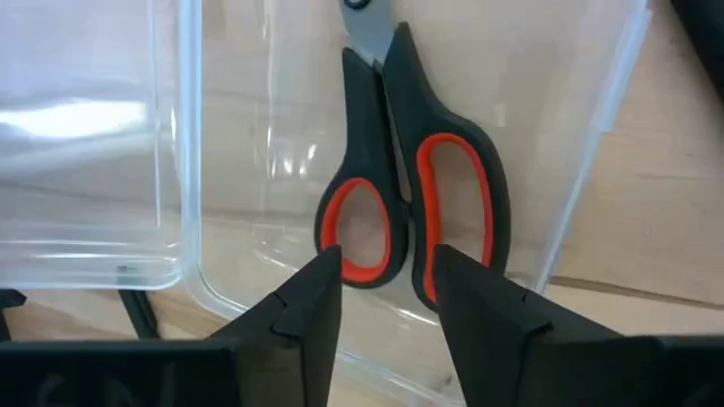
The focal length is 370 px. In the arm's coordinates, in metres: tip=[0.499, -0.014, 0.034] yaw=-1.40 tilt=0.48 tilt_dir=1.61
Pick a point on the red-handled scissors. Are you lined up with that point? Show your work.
Red-handled scissors: at (386, 80)
Where the gripper would land: (428, 231)
Error right in the image ≈ -0.018 m
Error up in the image ≈ 0.054 m
Image right, in the arm's axes = (cos(yaw), sin(yaw)) = (cos(-1.40), sin(-1.40)) = (0.170, -0.985)
Image up, in the arm's axes = (-sin(yaw), cos(yaw)) = (0.985, 0.170)
Move = error right · image right + error up · image up = -0.018 · (0.170, -0.985) + 0.054 · (0.985, 0.170) = (0.050, 0.027) m
Goal = tip + move = (0.499, -0.014) + (0.050, 0.027) = (0.549, 0.013) m
Length of the move = √(0.050² + 0.027²) = 0.057 m
Lined up (within 0.02 m)? 0.057 ≥ 0.02, so no
